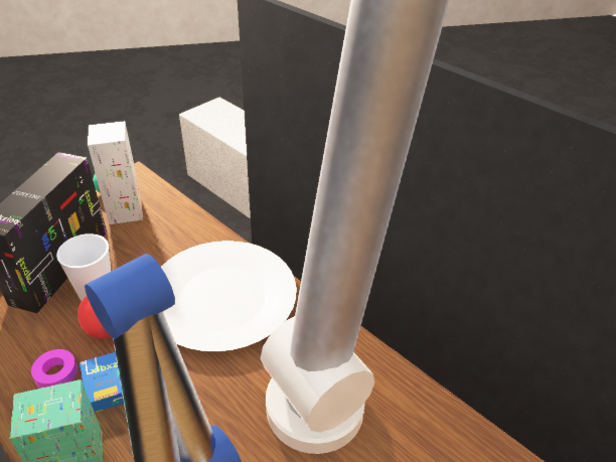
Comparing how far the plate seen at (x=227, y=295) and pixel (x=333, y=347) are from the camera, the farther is the plate seen at (x=227, y=295).
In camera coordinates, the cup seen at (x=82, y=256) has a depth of 39 inches.
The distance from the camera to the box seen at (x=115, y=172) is 42 inches.
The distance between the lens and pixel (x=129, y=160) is 42 inches.
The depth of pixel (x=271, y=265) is 41 inches.
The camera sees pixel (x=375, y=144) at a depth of 21 inches.
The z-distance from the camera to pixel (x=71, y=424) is 27 inches.
